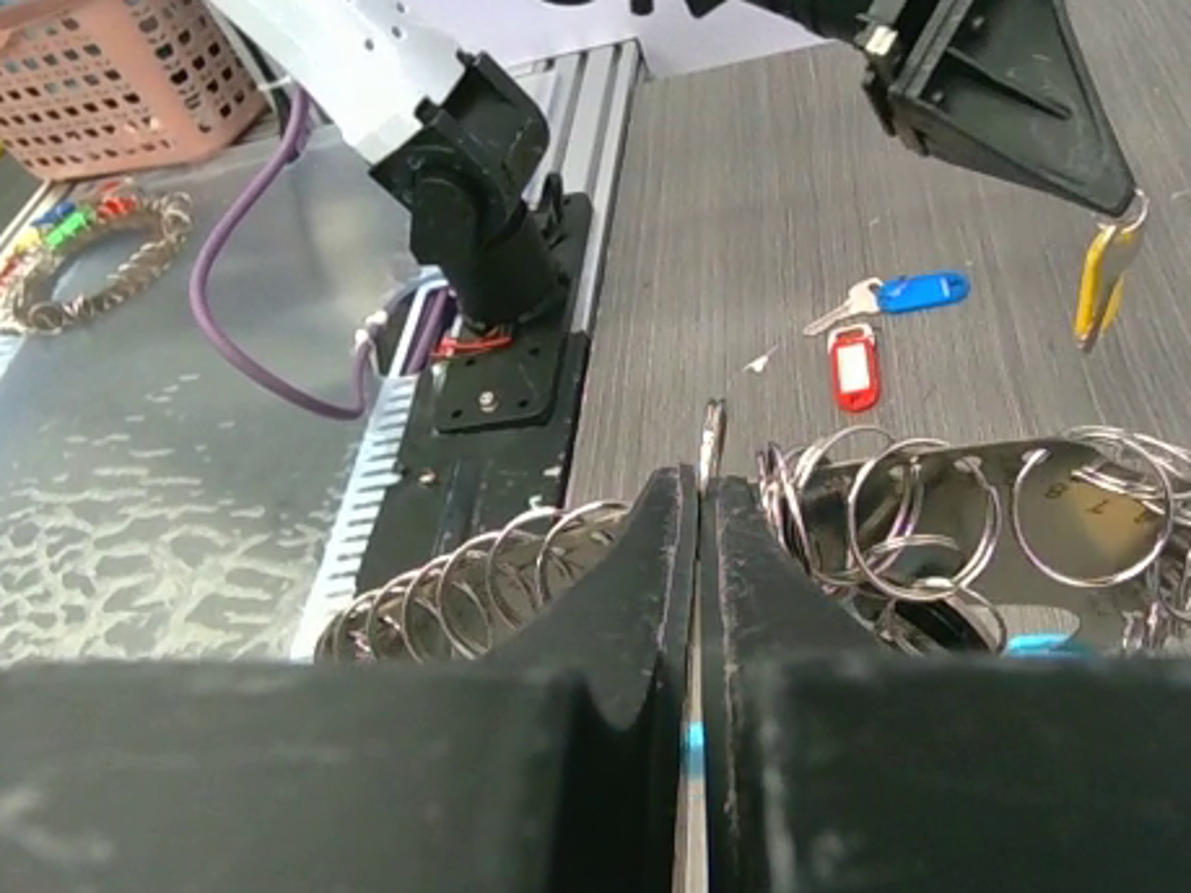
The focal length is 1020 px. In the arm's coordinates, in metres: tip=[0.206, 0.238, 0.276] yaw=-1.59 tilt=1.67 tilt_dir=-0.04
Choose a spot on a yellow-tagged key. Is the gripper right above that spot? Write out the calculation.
Yellow-tagged key: pixel (1111, 253)
Spot straight below the gripper: below the image
Offset right in the image ≈ 0.116 m
Offset up in the image ≈ 0.190 m
Image right, in the arm's axes = (cos(yaw), sin(yaw)) = (cos(-1.59), sin(-1.59)) = (-0.019, -1.000)
Image up, in the arm's axes = (-sin(yaw), cos(yaw)) = (1.000, -0.019)
Move = offset right * image right + offset up * image up = 0.116 * (-0.019, -1.000) + 0.190 * (1.000, -0.019) = (0.188, -0.120) m
Goal = tip + move = (0.206, 0.238) + (0.188, -0.120) = (0.394, 0.118) m
Distance to move = sqrt(0.188^2 + (-0.120)^2) = 0.223 m
Lined up (within 0.02 m)? 0.223 >= 0.02, so no
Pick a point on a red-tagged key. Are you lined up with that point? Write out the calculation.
Red-tagged key: pixel (852, 351)
Spot straight below the gripper: below the image
Offset right in the image ≈ 0.019 m
Offset up in the image ≈ 0.287 m
Image right, in the arm's axes = (cos(yaw), sin(yaw)) = (cos(-1.59), sin(-1.59)) = (-0.019, -1.000)
Image up, in the arm's axes = (-sin(yaw), cos(yaw)) = (1.000, -0.019)
Move = offset right * image right + offset up * image up = 0.019 * (-0.019, -1.000) + 0.287 * (1.000, -0.019) = (0.287, -0.024) m
Goal = tip + move = (0.206, 0.238) + (0.287, -0.024) = (0.493, 0.214) m
Distance to move = sqrt(0.287^2 + (-0.024)^2) = 0.288 m
Lined up (within 0.02 m)? 0.288 >= 0.02, so no
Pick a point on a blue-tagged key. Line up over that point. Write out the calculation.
Blue-tagged key: pixel (904, 294)
Spot straight below the gripper: below the image
Offset right in the image ≈ 0.051 m
Offset up in the image ≈ 0.326 m
Image right, in the arm's axes = (cos(yaw), sin(yaw)) = (cos(-1.59), sin(-1.59)) = (-0.019, -1.000)
Image up, in the arm's axes = (-sin(yaw), cos(yaw)) = (1.000, -0.019)
Move = offset right * image right + offset up * image up = 0.051 * (-0.019, -1.000) + 0.326 * (1.000, -0.019) = (0.325, -0.057) m
Goal = tip + move = (0.206, 0.238) + (0.325, -0.057) = (0.531, 0.181) m
Distance to move = sqrt(0.325^2 + (-0.057)^2) = 0.330 m
Already lined up (within 0.02 m)? 0.330 >= 0.02, so no
